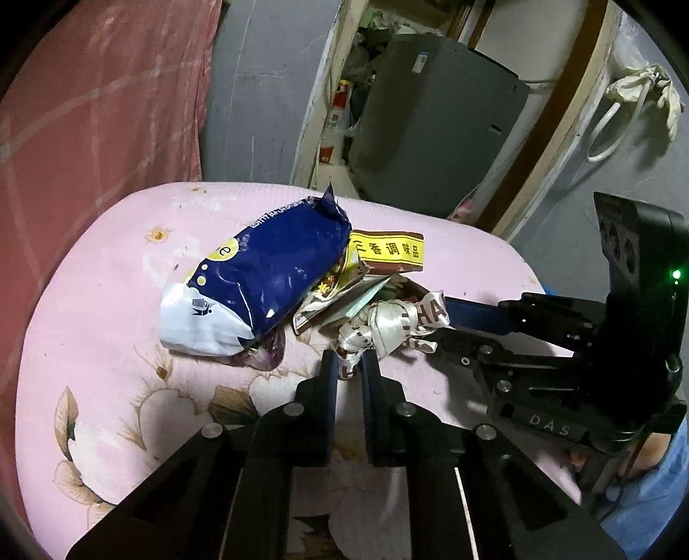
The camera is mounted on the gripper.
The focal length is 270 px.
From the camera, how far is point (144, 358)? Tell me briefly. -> 9.1 cm from the camera.
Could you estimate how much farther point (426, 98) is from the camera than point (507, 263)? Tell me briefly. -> 47.1 cm farther.
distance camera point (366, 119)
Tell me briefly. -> It's roughly 112.6 cm from the lens.
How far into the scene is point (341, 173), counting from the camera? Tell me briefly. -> That's 135.5 cm.
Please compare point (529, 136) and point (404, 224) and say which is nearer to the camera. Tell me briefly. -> I'd say point (404, 224).
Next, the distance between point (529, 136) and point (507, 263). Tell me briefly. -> Just about 77.2 cm.
